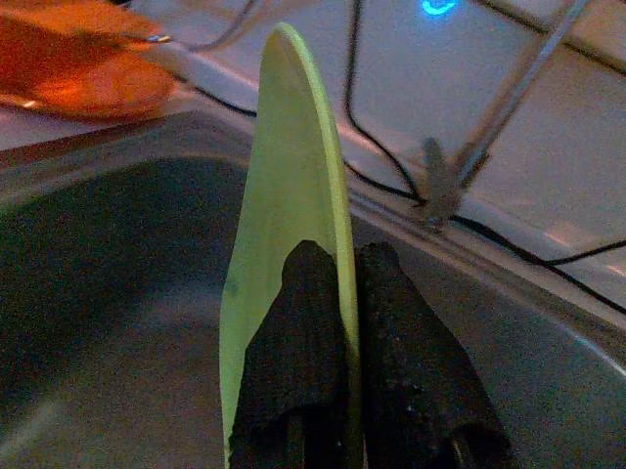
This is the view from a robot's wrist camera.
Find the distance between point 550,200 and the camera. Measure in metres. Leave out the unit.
0.399
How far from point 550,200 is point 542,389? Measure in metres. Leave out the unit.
0.184
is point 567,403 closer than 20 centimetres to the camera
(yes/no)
No
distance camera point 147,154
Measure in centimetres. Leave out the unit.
28.1
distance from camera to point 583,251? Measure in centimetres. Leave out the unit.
40.9
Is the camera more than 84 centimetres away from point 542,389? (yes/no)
No
